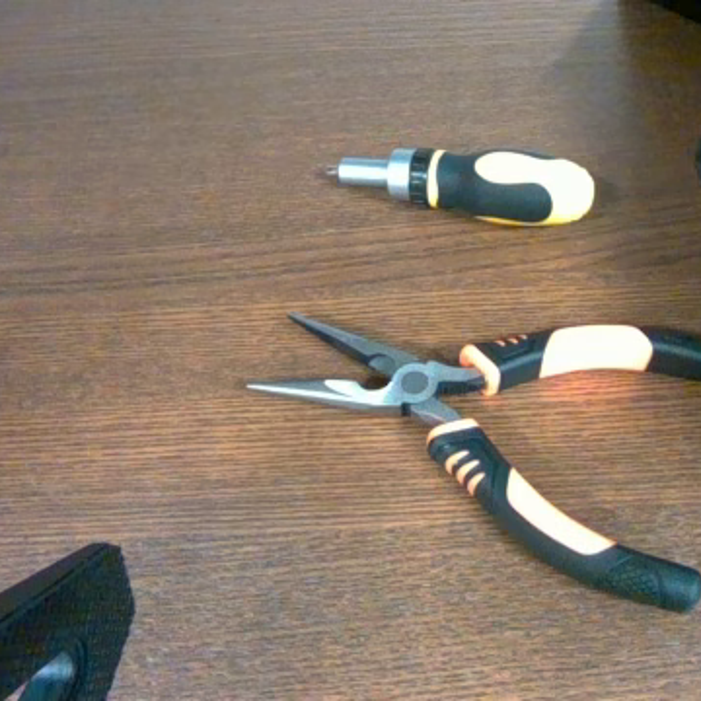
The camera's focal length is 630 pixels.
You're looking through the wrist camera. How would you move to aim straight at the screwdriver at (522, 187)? Right: 3.6 cm; up: 2.0 cm
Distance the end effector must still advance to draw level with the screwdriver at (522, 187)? About 18.3 cm
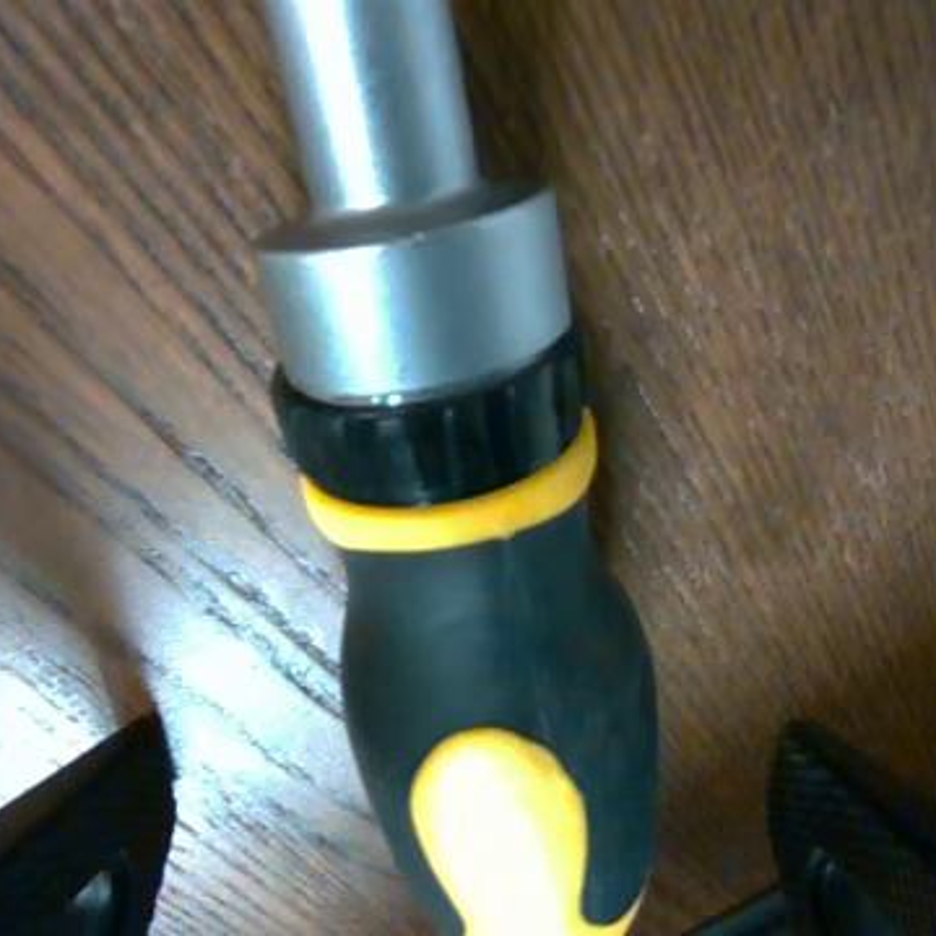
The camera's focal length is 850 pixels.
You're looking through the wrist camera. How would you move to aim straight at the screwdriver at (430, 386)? Left: 0.2 cm; up: 5.2 cm
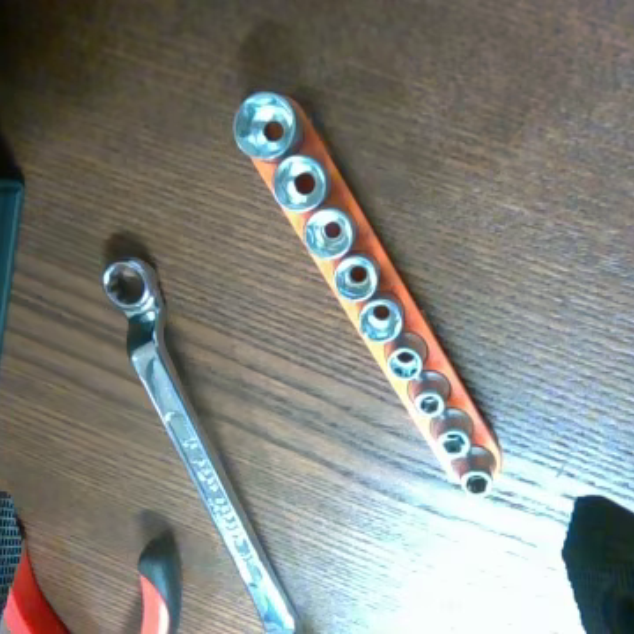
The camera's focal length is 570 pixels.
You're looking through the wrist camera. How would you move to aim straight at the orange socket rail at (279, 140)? Left: 0.3 cm; up: 5.2 cm
